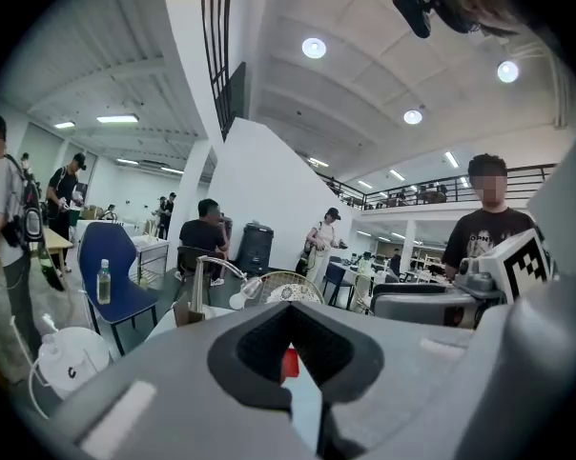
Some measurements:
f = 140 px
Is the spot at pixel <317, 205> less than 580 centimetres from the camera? Yes.
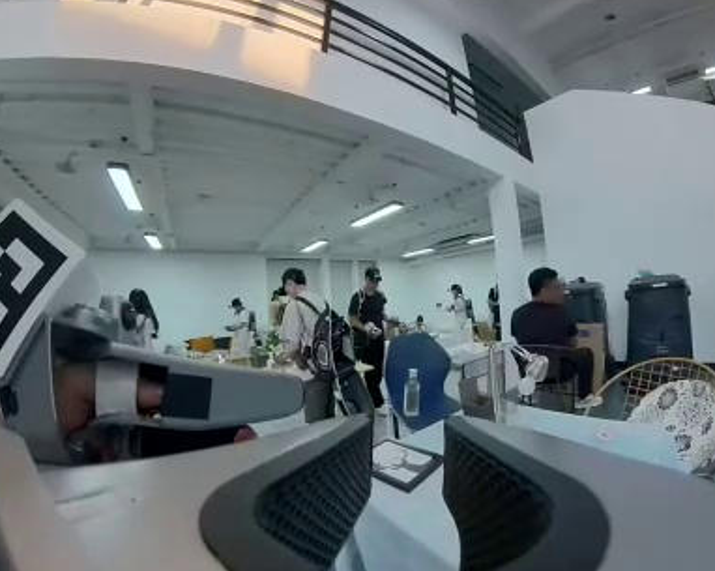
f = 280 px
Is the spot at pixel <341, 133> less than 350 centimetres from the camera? Yes.
